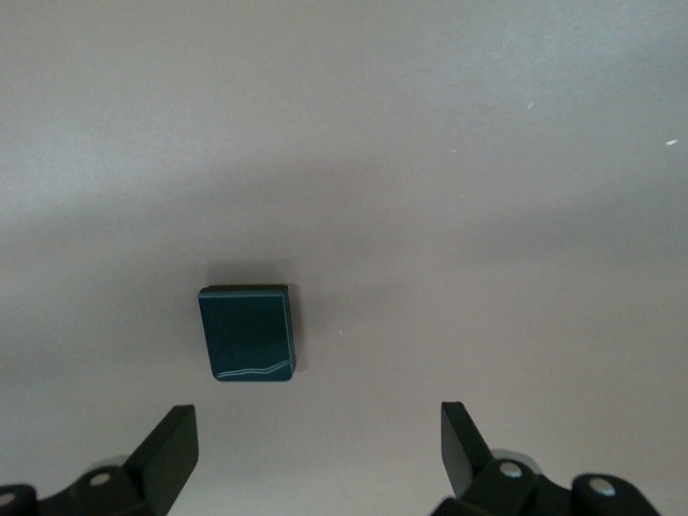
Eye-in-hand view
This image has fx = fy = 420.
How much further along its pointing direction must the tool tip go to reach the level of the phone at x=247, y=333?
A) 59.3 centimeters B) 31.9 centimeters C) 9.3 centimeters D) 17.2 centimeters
D
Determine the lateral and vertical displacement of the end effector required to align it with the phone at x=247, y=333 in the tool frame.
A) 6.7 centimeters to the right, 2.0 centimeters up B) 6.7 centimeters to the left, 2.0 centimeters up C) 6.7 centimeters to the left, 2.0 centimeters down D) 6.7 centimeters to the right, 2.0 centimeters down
C
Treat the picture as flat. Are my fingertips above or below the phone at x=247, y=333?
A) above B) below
B
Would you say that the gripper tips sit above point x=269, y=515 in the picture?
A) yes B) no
A
